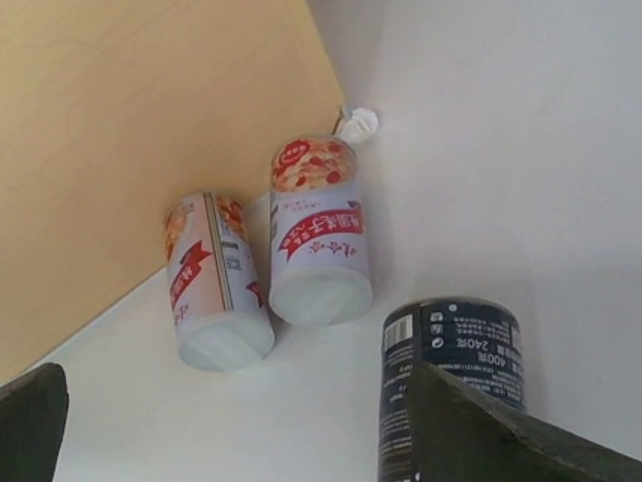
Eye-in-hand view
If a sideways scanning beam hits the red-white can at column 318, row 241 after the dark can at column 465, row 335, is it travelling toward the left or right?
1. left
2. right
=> 1. left
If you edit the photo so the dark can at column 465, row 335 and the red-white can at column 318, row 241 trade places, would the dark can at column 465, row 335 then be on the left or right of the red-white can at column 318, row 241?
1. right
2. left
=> 2. left
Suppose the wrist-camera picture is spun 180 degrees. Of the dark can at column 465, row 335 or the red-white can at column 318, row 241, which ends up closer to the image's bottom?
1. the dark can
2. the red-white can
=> 2. the red-white can
